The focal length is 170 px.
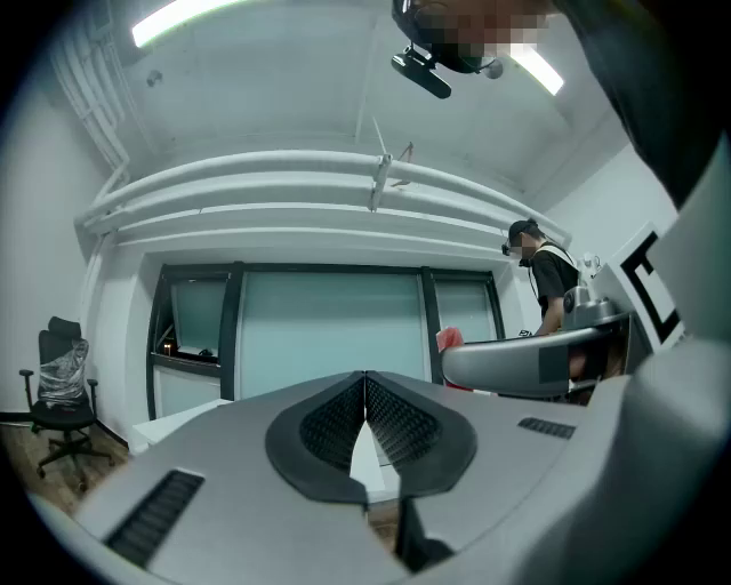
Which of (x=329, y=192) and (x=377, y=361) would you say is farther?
(x=377, y=361)

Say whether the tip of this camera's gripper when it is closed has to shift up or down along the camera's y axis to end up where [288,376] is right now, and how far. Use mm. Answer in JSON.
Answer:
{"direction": "down", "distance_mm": 598}

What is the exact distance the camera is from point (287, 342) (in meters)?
1.266

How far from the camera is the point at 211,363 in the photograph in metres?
1.041

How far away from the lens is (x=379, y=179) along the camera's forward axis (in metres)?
0.869

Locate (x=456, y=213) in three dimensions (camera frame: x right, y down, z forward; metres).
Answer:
(0.675, -0.596, 1.142)

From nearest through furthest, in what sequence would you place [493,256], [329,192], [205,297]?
[329,192] < [205,297] < [493,256]

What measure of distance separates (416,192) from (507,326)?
1.644m

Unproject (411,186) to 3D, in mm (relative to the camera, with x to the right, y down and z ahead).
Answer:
(320, -743, 1081)

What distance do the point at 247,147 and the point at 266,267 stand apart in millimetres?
1279

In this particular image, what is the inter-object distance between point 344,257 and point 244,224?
2.698ft

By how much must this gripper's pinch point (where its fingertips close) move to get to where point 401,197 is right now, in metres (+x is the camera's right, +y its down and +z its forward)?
(0.219, -0.668, 0.907)

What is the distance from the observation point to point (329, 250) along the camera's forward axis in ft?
4.073

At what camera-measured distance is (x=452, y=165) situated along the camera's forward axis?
1698 mm

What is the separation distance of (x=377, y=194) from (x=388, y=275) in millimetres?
768

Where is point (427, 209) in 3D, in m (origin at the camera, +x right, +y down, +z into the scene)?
(0.436, -0.587, 1.116)

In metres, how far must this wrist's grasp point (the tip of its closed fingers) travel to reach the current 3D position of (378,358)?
1.342

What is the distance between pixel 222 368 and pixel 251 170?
1.352m

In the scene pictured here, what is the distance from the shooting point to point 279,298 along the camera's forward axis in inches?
53.10

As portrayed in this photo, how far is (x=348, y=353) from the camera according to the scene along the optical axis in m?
1.328

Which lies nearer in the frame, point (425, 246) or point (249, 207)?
point (249, 207)

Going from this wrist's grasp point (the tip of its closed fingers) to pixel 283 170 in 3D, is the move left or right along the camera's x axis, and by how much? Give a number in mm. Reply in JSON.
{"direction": "left", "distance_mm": 443}

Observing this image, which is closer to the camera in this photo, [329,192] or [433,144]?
[329,192]

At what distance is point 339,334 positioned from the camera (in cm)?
135.9

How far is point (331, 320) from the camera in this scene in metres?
1.379

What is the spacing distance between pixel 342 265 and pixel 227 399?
143.1 centimetres

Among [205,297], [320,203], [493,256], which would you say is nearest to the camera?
[320,203]
